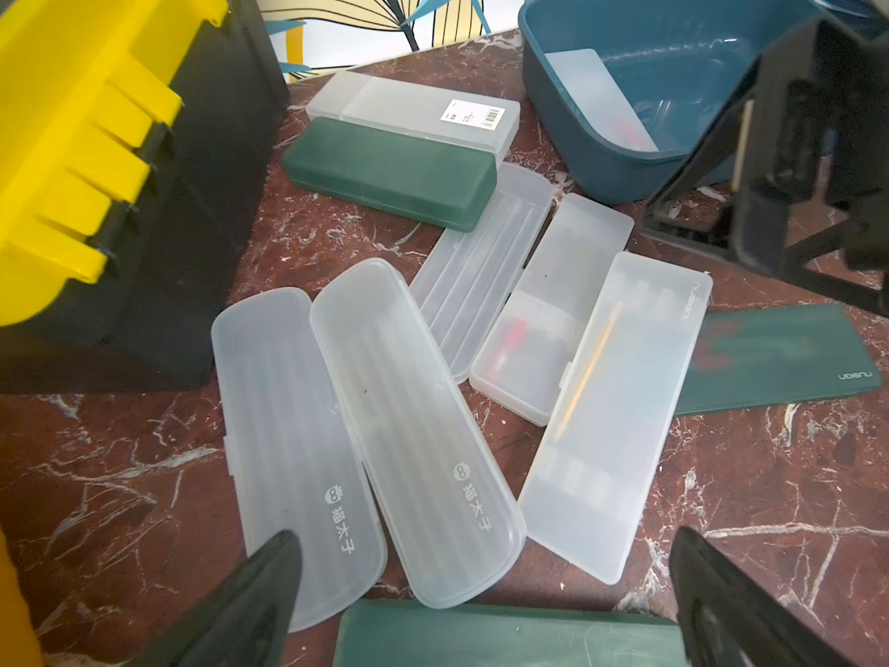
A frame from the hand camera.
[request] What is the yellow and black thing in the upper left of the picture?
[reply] It looks like a sturdy plastic box with a black body and a yellow upper part.
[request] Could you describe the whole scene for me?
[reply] A number of slim plastic cases, some frosted clear and some dark green, are spread over a reddish-brown marbled surface. A black and yellow box stands on the left and a blue tub sits at the upper right. Dark gripper parts poke in at the right and along the bottom edge.
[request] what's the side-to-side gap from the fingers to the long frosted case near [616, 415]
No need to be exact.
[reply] Relative to the jaws, the side-to-side position of the long frosted case near [616, 415] is 9 cm to the right.
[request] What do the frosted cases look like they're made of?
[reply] They seem to be made of translucent plastic.
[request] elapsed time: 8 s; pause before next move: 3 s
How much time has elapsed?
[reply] 8 seconds
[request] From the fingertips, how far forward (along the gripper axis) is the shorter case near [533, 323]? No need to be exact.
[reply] Along the gripper's pointing direction, the shorter case near [533, 323] lies ahead of the fingertips by 20 cm.
